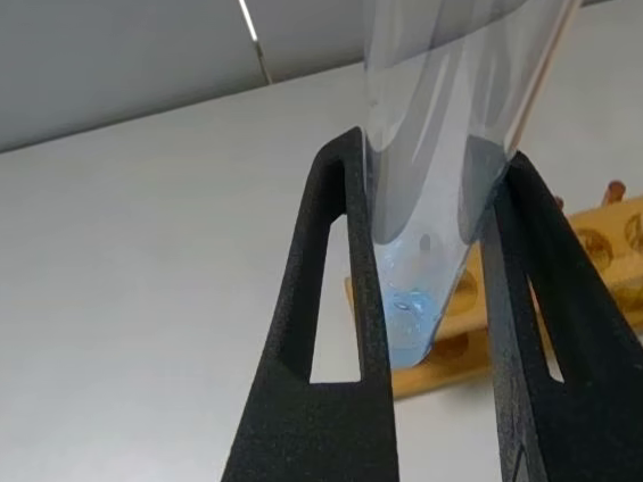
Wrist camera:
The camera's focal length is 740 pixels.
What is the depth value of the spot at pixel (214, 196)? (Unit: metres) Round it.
0.45 metres

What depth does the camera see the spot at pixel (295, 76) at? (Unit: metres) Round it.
0.49 metres

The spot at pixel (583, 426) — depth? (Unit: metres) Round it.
0.08 metres

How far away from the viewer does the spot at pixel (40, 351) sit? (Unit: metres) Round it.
0.43 metres

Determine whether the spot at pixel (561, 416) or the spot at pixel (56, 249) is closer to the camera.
The spot at pixel (561, 416)

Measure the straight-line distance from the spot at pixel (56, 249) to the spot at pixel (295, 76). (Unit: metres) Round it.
0.19 metres

